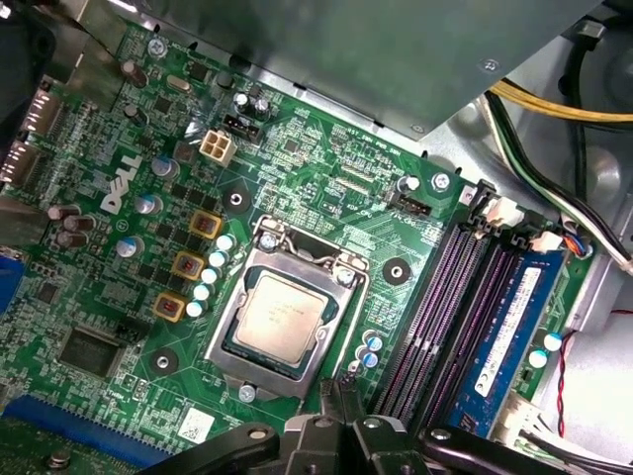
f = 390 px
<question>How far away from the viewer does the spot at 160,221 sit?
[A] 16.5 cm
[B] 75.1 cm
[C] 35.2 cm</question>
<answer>[A] 16.5 cm</answer>
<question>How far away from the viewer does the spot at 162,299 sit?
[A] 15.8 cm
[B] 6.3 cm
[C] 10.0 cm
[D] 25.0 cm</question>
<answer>[A] 15.8 cm</answer>
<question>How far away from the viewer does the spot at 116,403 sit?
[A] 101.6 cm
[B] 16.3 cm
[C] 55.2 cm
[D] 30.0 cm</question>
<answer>[B] 16.3 cm</answer>
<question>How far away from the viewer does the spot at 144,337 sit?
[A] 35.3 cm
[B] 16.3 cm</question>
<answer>[B] 16.3 cm</answer>
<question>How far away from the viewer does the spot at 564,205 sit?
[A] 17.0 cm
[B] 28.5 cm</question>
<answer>[A] 17.0 cm</answer>
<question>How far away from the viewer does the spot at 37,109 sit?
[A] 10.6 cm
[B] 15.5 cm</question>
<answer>[B] 15.5 cm</answer>
